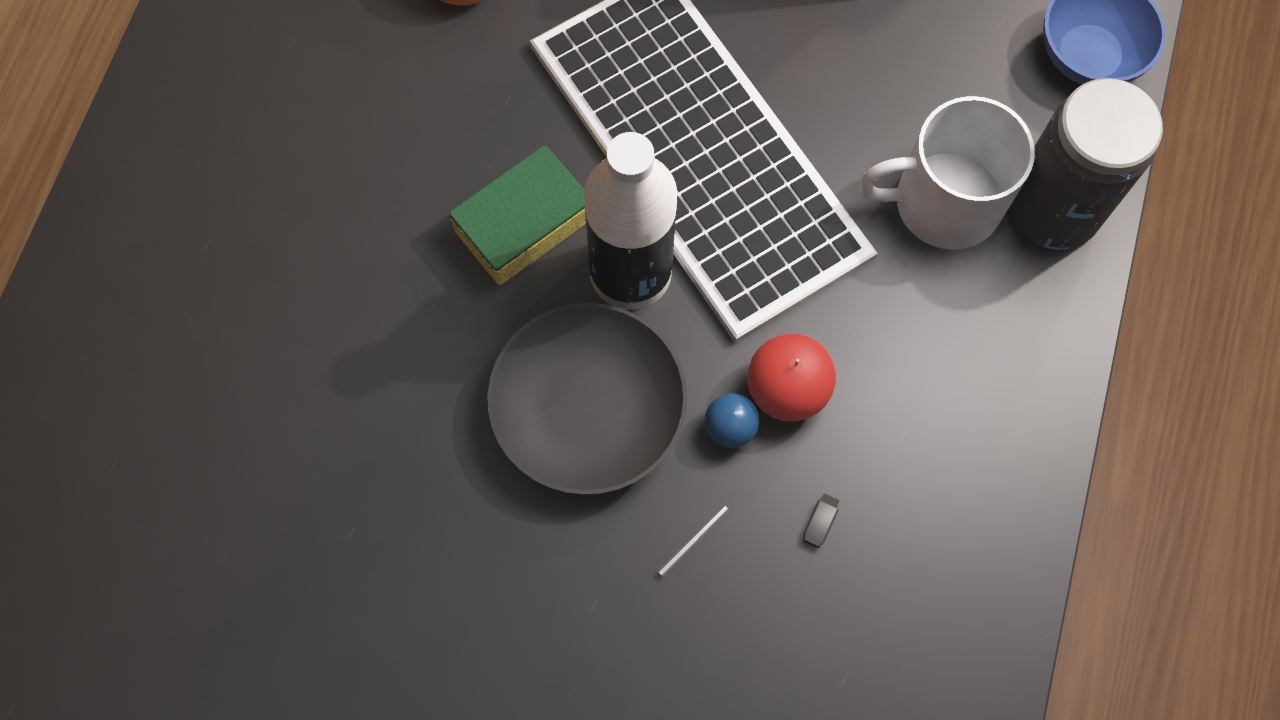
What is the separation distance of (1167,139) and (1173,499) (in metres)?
0.539

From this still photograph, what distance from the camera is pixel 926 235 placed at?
1071 millimetres

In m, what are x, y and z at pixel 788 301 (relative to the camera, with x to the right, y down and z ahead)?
(0.112, -0.044, 1.051)

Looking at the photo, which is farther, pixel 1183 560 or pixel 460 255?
pixel 1183 560

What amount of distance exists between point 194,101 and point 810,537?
0.597 m

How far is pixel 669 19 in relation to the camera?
3.698 feet

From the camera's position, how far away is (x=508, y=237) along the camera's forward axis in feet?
3.422

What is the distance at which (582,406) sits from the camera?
103.4 cm

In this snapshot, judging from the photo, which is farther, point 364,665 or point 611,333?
point 611,333

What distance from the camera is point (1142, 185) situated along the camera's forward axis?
3.603 feet

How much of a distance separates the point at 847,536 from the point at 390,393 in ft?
1.160

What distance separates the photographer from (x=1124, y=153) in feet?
3.111

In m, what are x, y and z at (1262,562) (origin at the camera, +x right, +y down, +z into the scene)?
(0.821, 0.267, 1.837)

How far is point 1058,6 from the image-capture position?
112.0 centimetres

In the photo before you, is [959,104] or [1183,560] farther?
[1183,560]

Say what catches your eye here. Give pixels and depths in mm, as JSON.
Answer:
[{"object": "mug", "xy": [964, 162], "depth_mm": 1099}]

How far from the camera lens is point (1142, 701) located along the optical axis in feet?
5.839

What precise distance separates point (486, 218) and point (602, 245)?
0.418 ft
